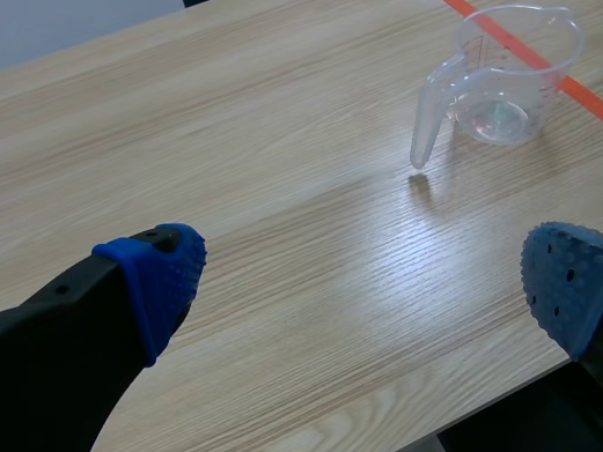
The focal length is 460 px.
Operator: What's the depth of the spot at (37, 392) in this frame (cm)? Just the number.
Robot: 7.2
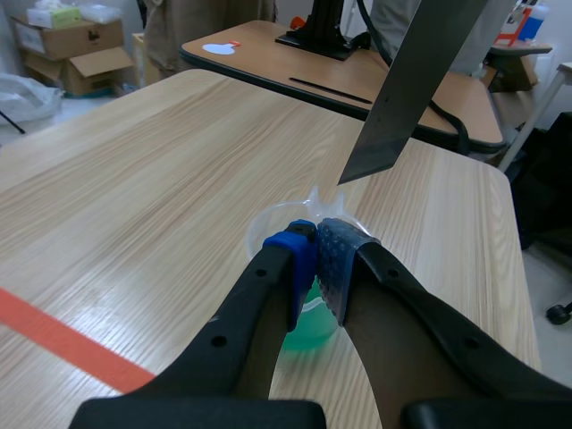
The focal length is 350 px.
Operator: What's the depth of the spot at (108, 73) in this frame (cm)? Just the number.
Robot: 202.7
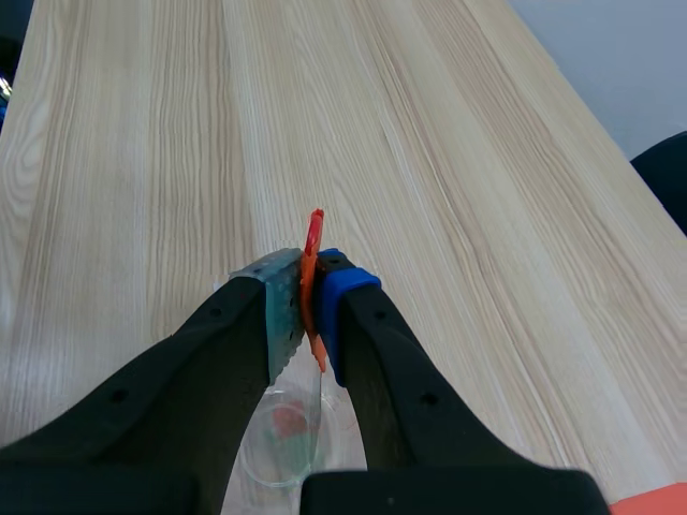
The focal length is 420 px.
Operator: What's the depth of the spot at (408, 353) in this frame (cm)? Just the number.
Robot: 7.7
